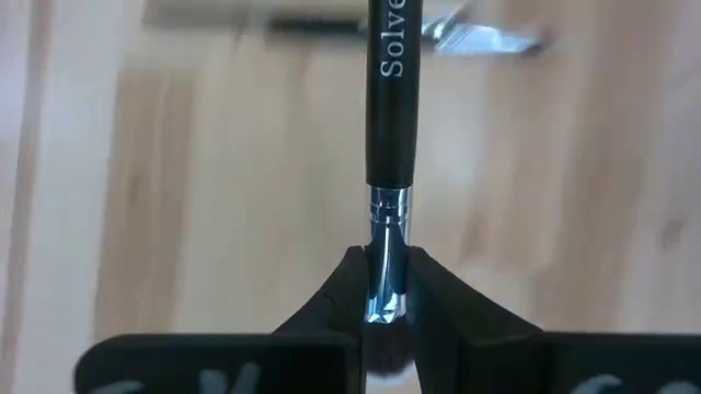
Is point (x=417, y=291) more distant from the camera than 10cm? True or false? false
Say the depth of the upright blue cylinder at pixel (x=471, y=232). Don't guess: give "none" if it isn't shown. none
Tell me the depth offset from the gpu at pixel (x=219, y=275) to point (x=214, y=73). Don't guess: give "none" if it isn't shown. none
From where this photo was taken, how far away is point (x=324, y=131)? about 17.1cm
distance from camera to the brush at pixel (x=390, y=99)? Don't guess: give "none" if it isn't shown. about 8.8cm
